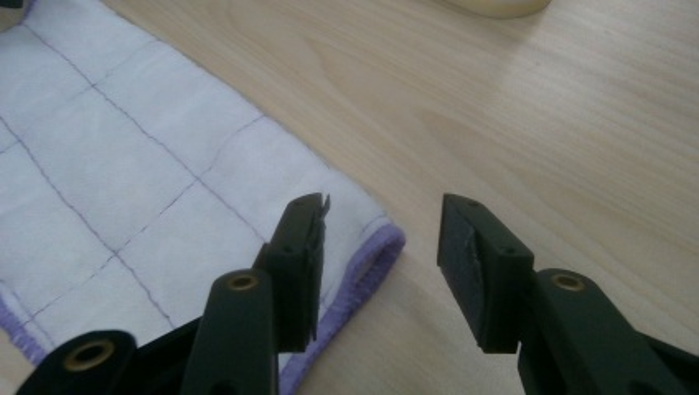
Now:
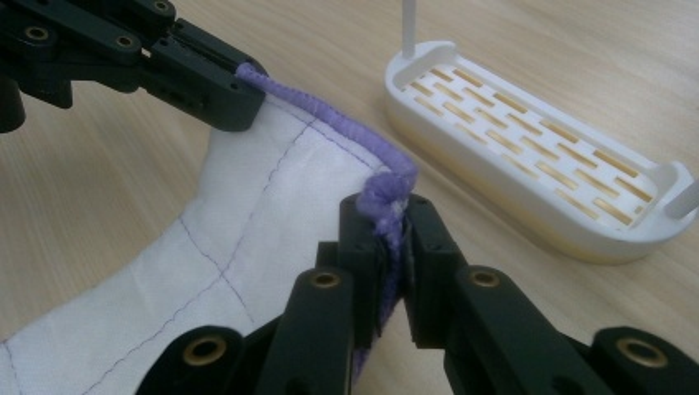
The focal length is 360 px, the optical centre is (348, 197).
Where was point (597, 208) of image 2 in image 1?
out of view
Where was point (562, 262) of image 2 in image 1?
[481, 20]
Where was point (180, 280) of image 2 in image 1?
[163, 62]
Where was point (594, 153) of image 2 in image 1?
out of view
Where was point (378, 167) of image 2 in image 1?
moved
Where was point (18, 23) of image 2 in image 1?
moved
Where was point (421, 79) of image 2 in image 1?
out of view
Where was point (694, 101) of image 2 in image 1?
out of view
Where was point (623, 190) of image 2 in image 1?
out of view
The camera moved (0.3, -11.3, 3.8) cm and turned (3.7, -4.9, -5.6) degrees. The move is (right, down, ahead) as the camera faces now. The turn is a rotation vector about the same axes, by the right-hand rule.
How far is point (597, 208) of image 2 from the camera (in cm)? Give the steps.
Same point in image 1: out of view, so can't triangulate
Depth ≈ 16.9 cm
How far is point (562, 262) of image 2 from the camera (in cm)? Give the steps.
Same point in image 1: (481, 20)
Lens distortion: small
With the camera's turn undone = (481, 20) rotated by (-3.7, 4.9, 5.6) degrees = (529, 57)
Disparity in y = 57 - 262 = -205 px
Pixels from centre = 57 - 197 = -140 px
Depth = (focal length · move down - pixels from centre · move ahead) / disparity = (360 · (-11.3) - (-140) · 3.8) / (-205) = (-4068 - (-532)) / (-205) = -3536 / (-205) = 17.2 cm
